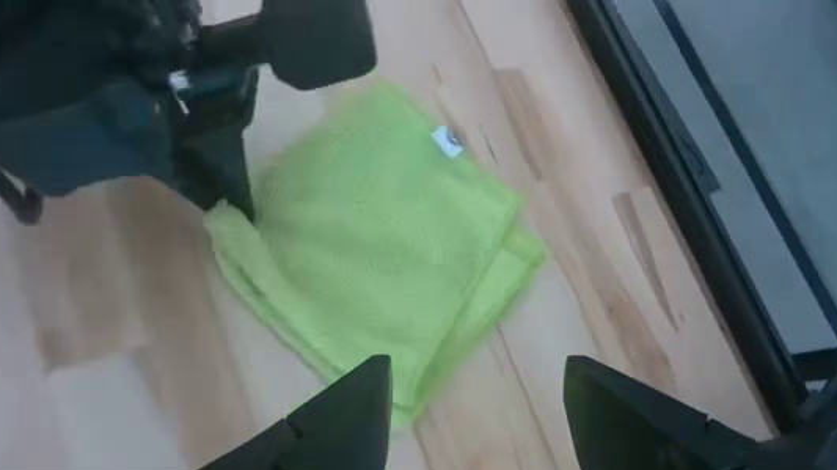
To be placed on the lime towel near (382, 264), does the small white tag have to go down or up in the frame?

down

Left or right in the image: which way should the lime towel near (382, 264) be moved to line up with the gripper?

right

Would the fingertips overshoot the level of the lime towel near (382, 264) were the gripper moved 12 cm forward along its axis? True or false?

false

